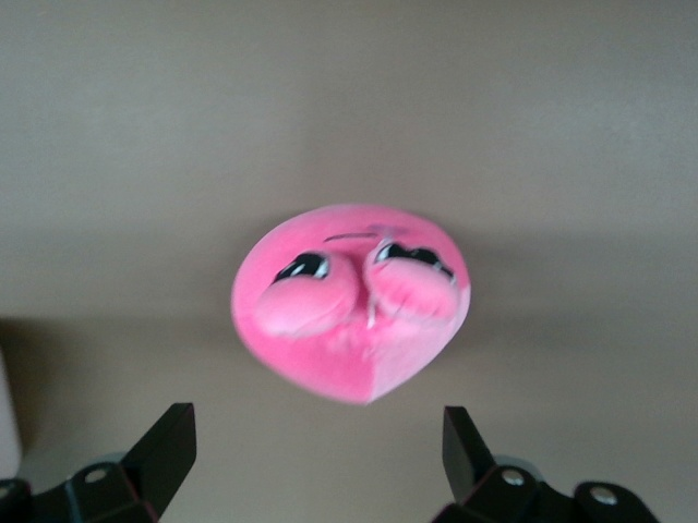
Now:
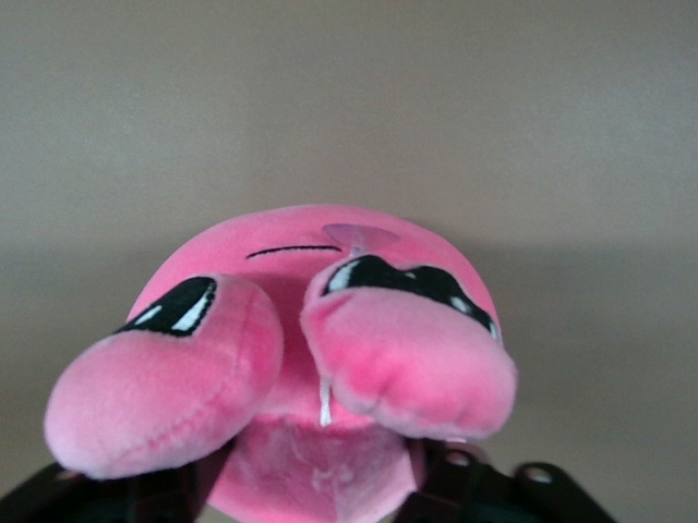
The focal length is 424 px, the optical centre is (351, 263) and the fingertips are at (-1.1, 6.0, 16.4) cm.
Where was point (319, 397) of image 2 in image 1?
[367, 315]
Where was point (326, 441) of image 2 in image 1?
[371, 335]
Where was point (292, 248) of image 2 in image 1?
[350, 235]
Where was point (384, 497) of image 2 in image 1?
[397, 369]
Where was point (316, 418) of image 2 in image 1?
[365, 325]
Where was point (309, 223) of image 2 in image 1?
[358, 221]
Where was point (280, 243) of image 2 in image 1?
[342, 232]
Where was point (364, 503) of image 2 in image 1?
[388, 370]
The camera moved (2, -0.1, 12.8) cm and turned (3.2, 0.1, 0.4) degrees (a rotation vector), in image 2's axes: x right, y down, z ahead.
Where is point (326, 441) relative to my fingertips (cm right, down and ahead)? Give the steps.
Match in image 1: (371, 335)
Lens distortion: small
Corrected for the turn = (371, 335) rotated by (-3.2, -0.1, -0.4) degrees = (371, 359)
Disparity in y = 359 - 441 = -82 px
Pixels from centre = 359 - 263 = 96 px
Depth = (focal length · move down - pixels from centre · move ahead) / disparity = (424 · (-0.1) - 96 · 12.8) / (-82) = (-42.4 - 1228.8) / (-82) = -1271.2 / (-82) = 15.5 cm
Right of the camera = (x - centre x) · depth / focal length = (326 - 351) · 15.5 / 424 = -0.9 cm
Down from the camera = (y - centre y) · depth / focal length = (441 - 263) · 15.5 / 424 = 6.5 cm
From the fingertips = (right, down, depth) - fingertips = (-0.9, 6.5, 15.5) - (-1.1, 6.0, 16.4) = (0.2, 0.5, -0.9) cm
Would the fingertips close on that exact spot? yes
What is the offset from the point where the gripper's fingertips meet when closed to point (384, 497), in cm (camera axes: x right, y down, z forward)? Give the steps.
Match in image 1: (397, 369)
Lens distortion: small
Corrected for the turn = (397, 369) rotated by (-3.2, -0.1, -0.4) degrees = (398, 394)
Disparity in y = 394 - 497 = -103 px
Pixels from centre = 394 - 263 = 131 px
Depth = (focal length · move down - pixels from centre · move ahead) / disparity = (424 · (-0.1) - 131 · 12.8) / (-103) = (-42.4 - 1676.8) / (-103) = -1719.2 / (-103) = 16.7 cm
Right of the camera = (x - centre x) · depth / focal length = (384 - 351) · 16.7 / 424 = 1.3 cm
Down from the camera = (y - centre y) · depth / focal length = (497 - 263) · 16.7 / 424 = 9.2 cm
From the fingertips = (right, down, depth) - fingertips = (1.3, 9.2, 16.7) - (-1.1, 6.0, 16.4) = (2.4, 3.2, 0.3) cm
Would the fingertips close on that exact spot? no
